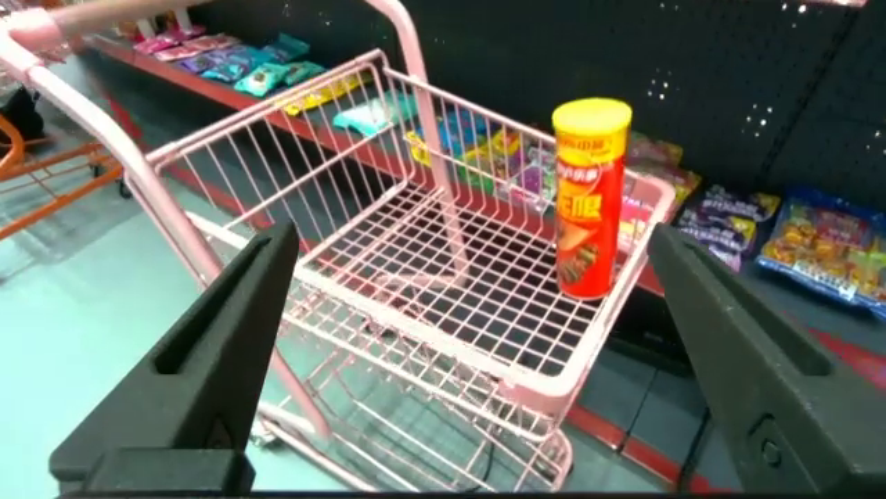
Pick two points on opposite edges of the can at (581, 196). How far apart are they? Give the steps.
Real size ≈ 6.0 cm
Edges: (557, 194), (620, 201)
Apparent size = √((620 - 557)² + (201 - 194)²) = 63 px
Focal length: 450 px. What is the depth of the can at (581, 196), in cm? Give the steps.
Depth = focal length × real size / apparent size = 450 × 6.0 / 63 = 42.9 cm
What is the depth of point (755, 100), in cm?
74.4
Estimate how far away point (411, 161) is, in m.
0.909
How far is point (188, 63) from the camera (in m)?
1.266
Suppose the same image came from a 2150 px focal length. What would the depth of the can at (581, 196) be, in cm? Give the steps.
Depth = focal length × real size / apparent size = 2150 × 6.0 / 63 = 204.8 cm
